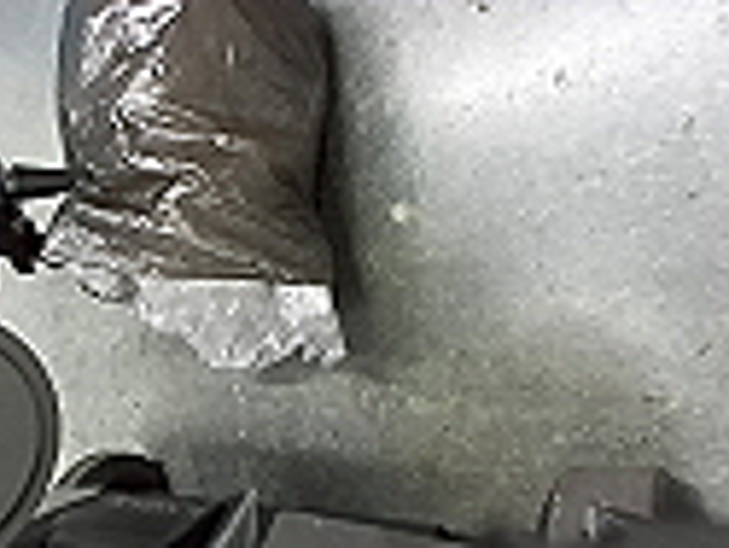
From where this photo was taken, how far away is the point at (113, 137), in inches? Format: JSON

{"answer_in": 16.0}

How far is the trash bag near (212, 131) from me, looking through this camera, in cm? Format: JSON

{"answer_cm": 39.2}

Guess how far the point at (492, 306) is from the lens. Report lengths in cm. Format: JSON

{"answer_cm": 41.5}

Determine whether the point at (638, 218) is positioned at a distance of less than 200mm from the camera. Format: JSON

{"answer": false}

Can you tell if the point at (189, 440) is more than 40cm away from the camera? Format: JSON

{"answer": true}

